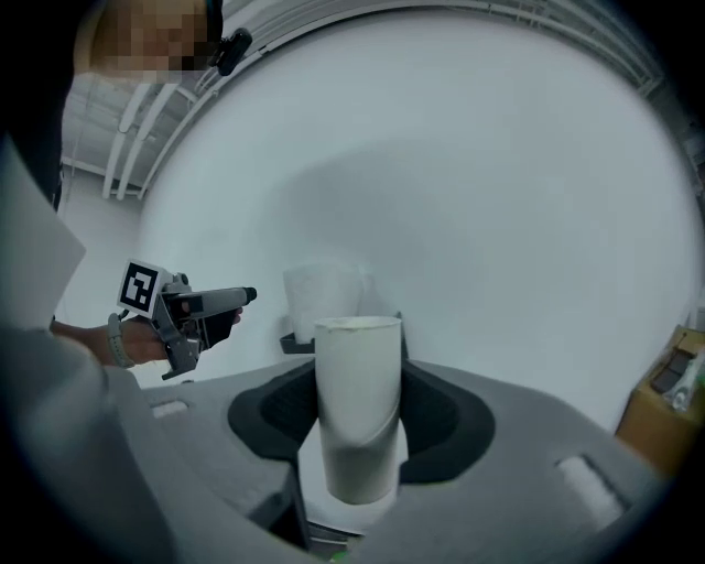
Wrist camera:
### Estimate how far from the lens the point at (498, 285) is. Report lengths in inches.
Roughly 8.2in.

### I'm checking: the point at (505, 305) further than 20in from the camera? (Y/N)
N

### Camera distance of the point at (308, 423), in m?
Around 0.082m.

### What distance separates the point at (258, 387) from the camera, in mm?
About 62mm from the camera.

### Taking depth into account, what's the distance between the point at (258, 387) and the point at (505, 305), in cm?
Roughly 31.5cm.

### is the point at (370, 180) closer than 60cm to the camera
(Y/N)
Y

